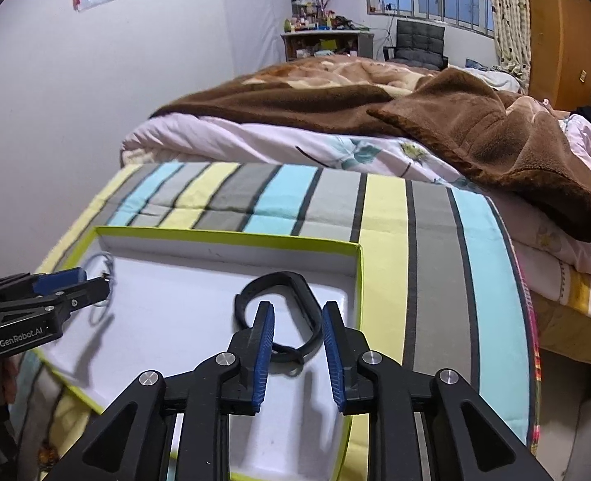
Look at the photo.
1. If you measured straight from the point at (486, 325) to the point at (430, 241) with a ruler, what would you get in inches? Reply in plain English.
Roughly 3.5 inches in a straight line.
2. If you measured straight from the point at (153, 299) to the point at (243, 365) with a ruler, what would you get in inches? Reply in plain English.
Roughly 6.0 inches in a straight line.
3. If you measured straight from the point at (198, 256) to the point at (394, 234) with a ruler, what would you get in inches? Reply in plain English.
Roughly 6.7 inches in a straight line.
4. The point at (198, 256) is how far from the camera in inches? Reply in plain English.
Approximately 8.2 inches.
